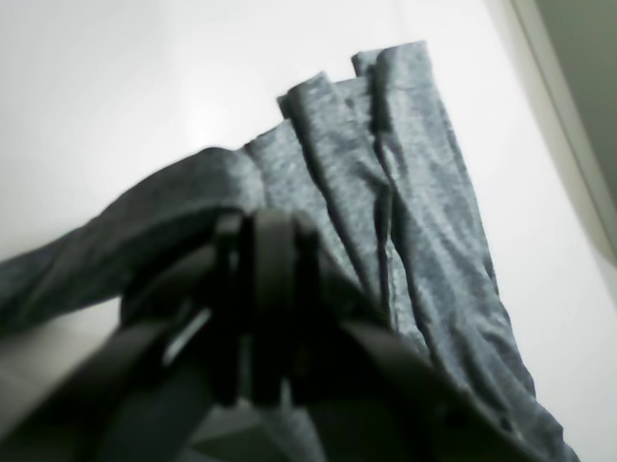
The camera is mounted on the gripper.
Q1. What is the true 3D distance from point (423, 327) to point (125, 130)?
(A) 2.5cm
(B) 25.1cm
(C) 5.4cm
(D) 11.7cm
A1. B

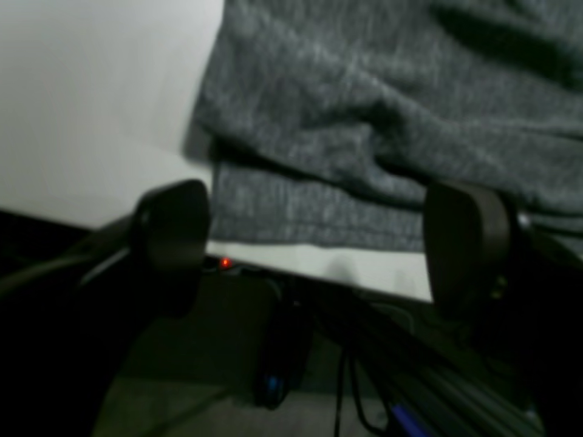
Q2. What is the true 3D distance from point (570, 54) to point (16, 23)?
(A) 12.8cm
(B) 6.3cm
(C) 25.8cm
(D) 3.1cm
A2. C

